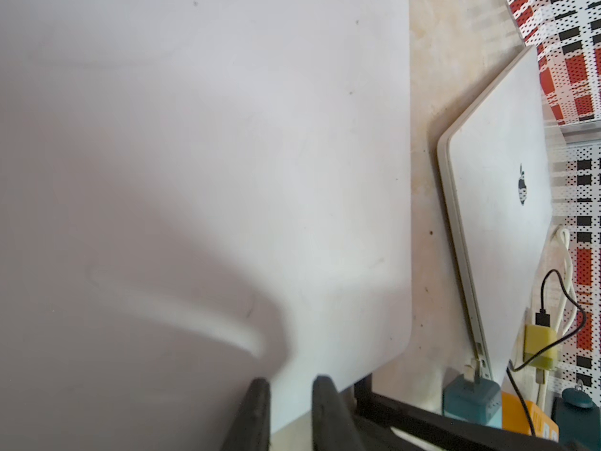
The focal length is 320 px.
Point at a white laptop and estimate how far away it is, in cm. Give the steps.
Location: (492, 154)
Endpoints: (486, 89), (511, 353)
Size in the image = sqrt((511 - 486)^2 + (353 - 89)^2) = 265 px
Physical size ≈ 21.9 cm
Depth = focal length * physical size / size in the image = 320 * 21.9 / 265 = 26.4 cm
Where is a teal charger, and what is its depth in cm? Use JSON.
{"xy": [472, 401], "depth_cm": 20.9}
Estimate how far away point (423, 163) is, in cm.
20.0
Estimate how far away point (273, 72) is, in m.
0.100
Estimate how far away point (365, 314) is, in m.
0.134
